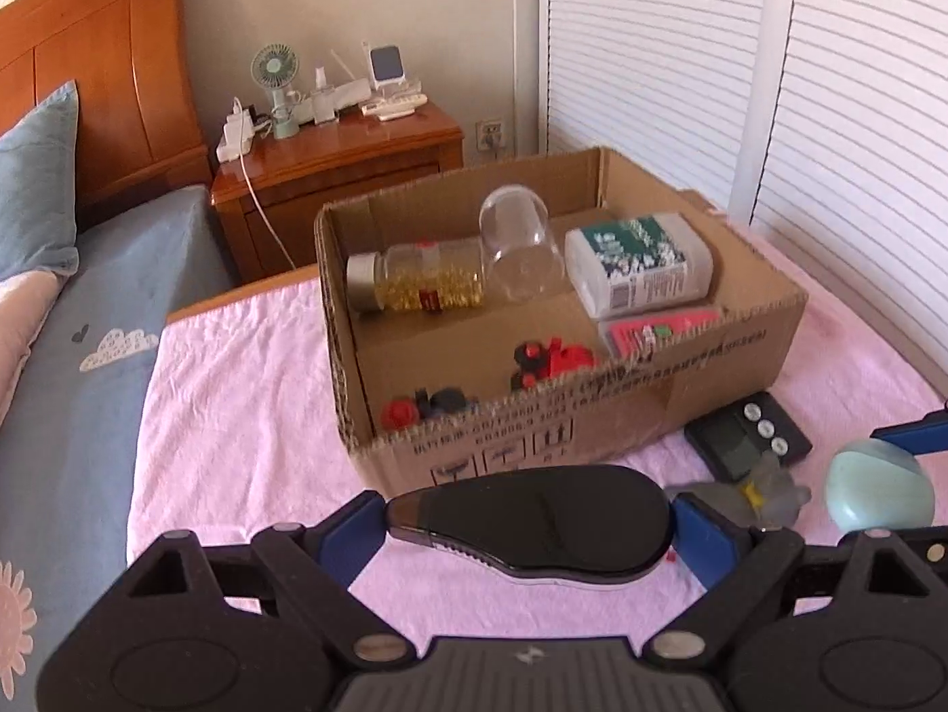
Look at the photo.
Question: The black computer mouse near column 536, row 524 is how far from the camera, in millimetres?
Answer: ~133 mm

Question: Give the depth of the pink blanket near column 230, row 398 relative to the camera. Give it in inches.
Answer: ~12.1 in

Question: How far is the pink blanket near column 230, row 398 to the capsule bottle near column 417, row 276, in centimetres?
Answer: ~15.7 cm

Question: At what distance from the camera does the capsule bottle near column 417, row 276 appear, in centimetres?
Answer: ~31.8 cm

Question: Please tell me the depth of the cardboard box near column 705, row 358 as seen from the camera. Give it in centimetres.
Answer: ~24.2 cm

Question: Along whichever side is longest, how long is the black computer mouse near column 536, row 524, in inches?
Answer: ~3.1 in

